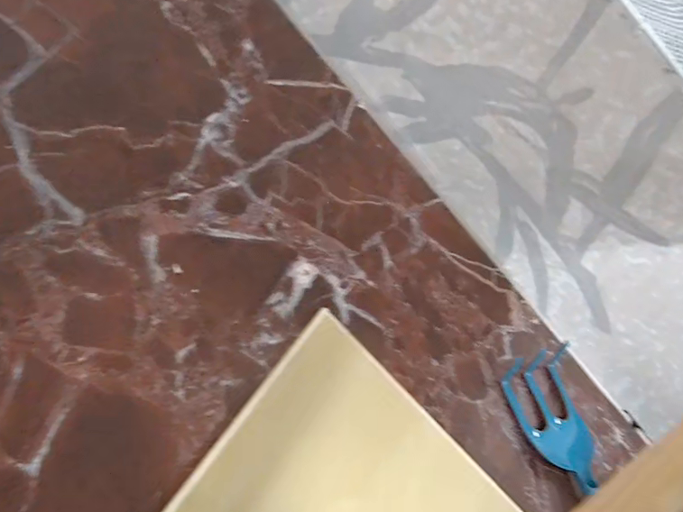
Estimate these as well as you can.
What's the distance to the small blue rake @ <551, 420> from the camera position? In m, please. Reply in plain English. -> The photo places the small blue rake @ <551, 420> at a depth of 0.462 m.
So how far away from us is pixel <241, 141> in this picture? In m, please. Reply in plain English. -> Pixel <241, 141> sits 0.430 m from the camera.
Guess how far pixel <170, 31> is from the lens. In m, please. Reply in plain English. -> From the lens, pixel <170, 31> is about 0.443 m away.
